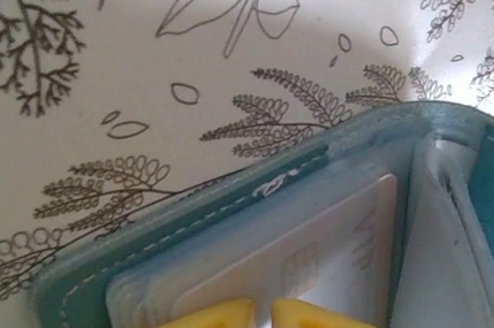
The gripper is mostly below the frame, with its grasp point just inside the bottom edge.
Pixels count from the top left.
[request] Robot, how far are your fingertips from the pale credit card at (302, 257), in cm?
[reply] 1.3
